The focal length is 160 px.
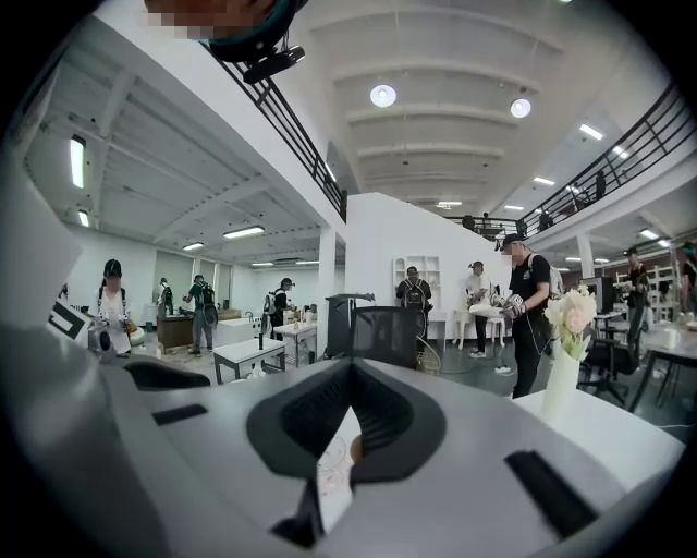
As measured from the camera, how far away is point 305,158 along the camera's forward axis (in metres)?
2.466

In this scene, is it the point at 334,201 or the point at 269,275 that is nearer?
the point at 334,201

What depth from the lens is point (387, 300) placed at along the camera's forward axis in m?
3.617

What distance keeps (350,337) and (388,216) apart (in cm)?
347.1

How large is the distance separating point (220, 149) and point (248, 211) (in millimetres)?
1618

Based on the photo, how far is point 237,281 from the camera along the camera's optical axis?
671.2 cm

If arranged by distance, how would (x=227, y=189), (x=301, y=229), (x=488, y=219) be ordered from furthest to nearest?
(x=488, y=219) → (x=301, y=229) → (x=227, y=189)

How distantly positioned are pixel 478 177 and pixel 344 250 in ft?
22.881

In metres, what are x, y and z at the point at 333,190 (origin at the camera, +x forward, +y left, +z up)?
(3.779, 0.421, 2.185)

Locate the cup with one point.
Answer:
(332, 463)

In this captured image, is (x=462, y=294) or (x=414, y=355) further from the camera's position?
(x=462, y=294)

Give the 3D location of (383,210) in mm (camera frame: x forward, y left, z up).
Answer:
(3907, -832, 1689)

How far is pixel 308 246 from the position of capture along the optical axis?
17.461 ft

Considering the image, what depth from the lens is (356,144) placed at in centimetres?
513.0

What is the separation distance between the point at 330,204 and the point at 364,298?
1958 millimetres

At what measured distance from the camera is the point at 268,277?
23.134 feet

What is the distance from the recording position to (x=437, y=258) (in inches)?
132.87

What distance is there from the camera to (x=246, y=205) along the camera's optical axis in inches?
103.04
